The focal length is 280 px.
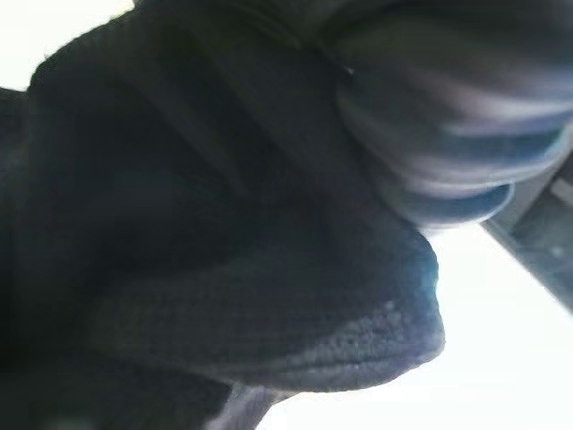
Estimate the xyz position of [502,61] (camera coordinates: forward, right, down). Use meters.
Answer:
(0.045, 0.034, -0.027)

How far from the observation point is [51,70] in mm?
64

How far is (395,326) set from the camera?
62 millimetres

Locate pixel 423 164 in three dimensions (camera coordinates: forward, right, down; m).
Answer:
(0.061, 0.028, -0.014)

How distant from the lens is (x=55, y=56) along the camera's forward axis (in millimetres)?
65

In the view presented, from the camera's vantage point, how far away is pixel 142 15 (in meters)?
0.061

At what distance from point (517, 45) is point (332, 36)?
31 millimetres

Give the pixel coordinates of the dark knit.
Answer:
(225, 270)

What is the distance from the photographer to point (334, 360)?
0.187 feet

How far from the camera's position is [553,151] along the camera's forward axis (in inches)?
2.36

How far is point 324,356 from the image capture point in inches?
2.23

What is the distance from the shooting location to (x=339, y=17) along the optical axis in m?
0.052

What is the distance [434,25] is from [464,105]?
1.5 cm

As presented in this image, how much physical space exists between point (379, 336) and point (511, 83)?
5.3cm
